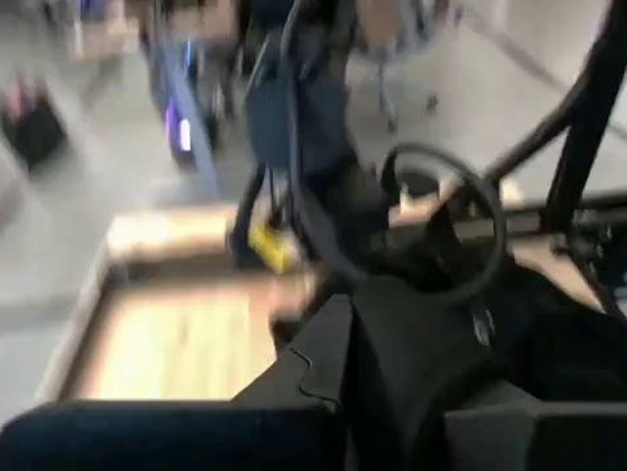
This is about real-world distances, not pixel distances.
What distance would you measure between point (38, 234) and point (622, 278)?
103.78 inches

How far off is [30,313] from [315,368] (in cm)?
227.4

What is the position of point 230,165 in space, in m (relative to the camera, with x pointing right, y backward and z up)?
(-0.488, -2.504, 0.411)

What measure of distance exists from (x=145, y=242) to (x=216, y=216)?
13.7 centimetres

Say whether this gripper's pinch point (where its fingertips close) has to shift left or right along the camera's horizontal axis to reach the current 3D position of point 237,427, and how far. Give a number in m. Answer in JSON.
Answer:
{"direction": "left", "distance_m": 0.018}

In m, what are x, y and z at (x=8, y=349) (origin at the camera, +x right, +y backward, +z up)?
(-1.281, -1.771, -0.480)

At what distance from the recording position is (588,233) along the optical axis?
26.10 inches

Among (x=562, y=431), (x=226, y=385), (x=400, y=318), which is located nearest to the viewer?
(x=562, y=431)

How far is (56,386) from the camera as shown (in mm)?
563

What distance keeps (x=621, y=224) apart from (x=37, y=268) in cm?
241.0

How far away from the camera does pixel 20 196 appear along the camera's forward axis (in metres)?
2.679

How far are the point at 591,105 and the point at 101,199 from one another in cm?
258.3

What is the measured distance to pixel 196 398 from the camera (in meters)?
0.541

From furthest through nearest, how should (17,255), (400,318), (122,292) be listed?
1. (17,255)
2. (122,292)
3. (400,318)

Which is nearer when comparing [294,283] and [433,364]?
[433,364]

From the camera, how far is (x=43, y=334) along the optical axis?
1.810 meters

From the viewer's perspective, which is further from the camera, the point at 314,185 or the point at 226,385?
the point at 226,385

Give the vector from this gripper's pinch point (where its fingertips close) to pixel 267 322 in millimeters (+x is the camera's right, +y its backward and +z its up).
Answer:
(-79, -511, -107)

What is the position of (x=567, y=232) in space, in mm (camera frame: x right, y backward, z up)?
(406, -666, 5)

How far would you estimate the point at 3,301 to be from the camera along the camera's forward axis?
1994 millimetres

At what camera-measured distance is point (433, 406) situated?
0.058m

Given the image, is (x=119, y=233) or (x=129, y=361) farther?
(x=119, y=233)

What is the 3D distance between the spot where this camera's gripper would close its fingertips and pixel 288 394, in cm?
5.4

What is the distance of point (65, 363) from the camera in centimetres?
59.3

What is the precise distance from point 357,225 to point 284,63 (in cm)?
12.1

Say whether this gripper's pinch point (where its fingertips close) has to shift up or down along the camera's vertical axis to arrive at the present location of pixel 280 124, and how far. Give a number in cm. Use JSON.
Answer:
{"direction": "up", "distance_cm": 8.8}

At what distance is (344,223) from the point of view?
0.306m
